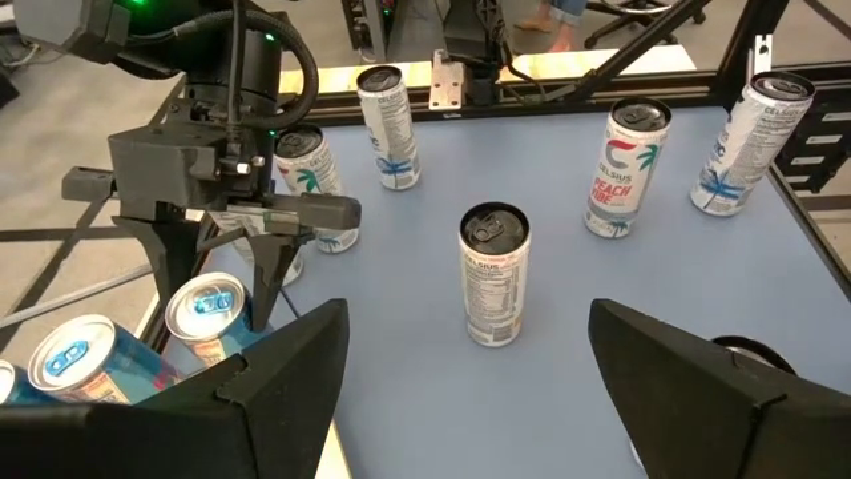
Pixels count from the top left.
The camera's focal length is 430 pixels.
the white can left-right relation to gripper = right
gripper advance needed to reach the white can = 212 millimeters
